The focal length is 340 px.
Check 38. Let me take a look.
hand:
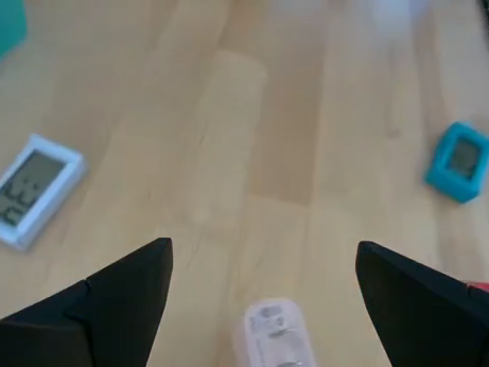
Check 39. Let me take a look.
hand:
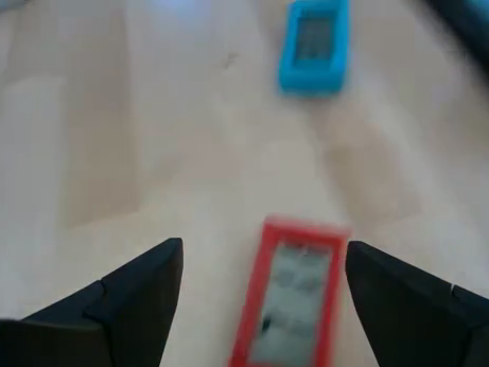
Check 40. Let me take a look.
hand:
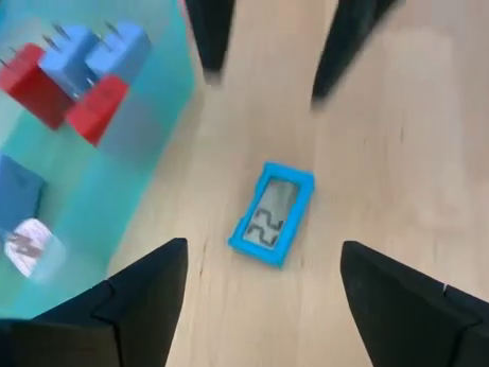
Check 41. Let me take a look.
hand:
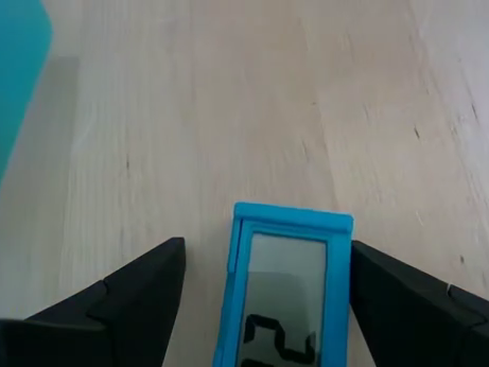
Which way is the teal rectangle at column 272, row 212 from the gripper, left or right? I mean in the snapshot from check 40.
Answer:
right
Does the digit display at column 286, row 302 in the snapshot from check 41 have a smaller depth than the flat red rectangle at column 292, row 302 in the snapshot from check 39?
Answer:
yes
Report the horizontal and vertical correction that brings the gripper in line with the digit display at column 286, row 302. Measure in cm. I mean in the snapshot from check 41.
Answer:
0.5 to the right and 0.2 down
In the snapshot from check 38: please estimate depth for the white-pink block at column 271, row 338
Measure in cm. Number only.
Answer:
14.8
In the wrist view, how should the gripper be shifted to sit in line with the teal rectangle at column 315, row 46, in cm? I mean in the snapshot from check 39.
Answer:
4.0 to the right and 6.9 up
